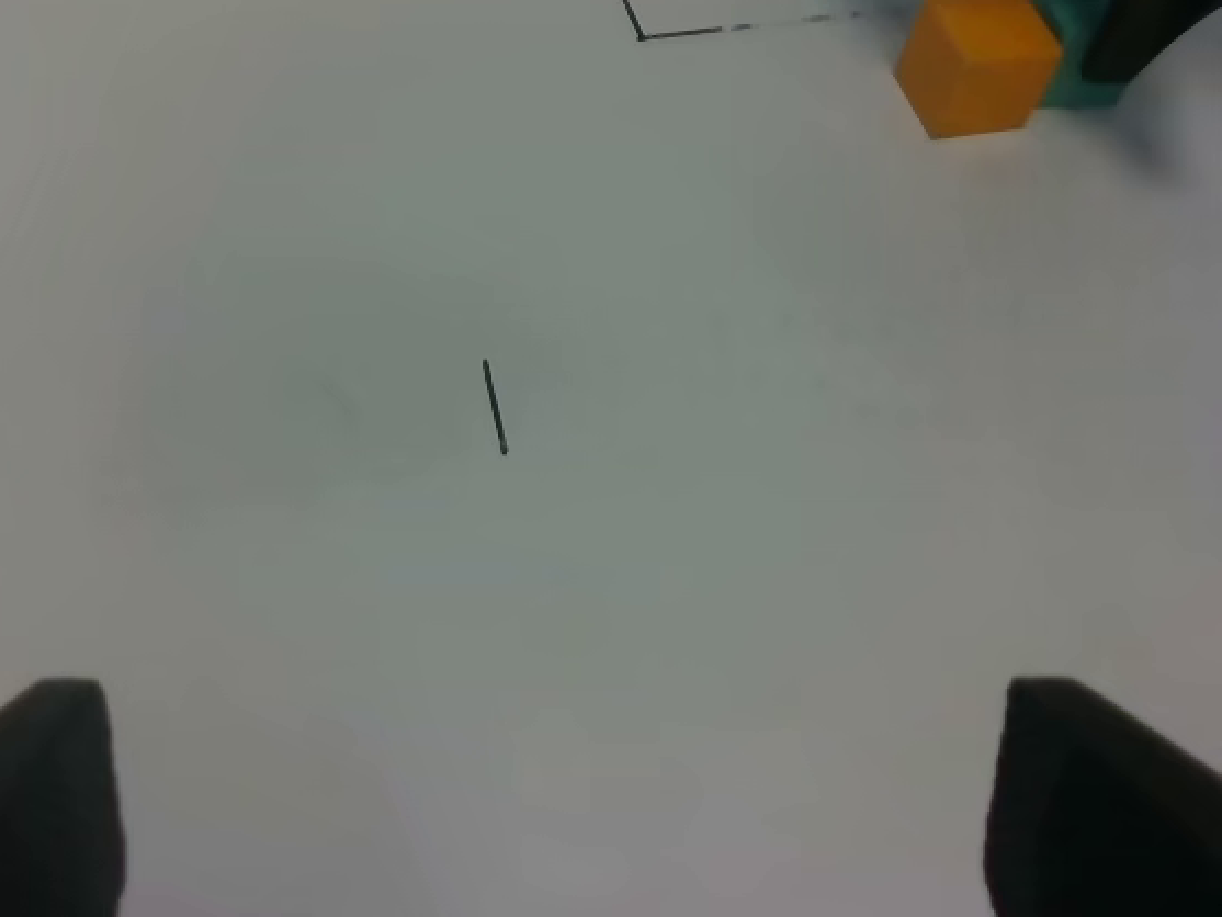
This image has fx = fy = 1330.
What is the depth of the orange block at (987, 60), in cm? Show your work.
Actual span ≈ 6.3 cm
Edges: (897, 68), (1061, 54)
Span in the image = √((1061 - 897)² + (68 - 54)²) = 165 px
Depth = focal length × actual span / span in the image = 1330 × 6.3 / 165 = 50.8 cm
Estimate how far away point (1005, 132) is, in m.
0.523
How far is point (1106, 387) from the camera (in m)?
0.456
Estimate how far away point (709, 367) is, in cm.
45.0
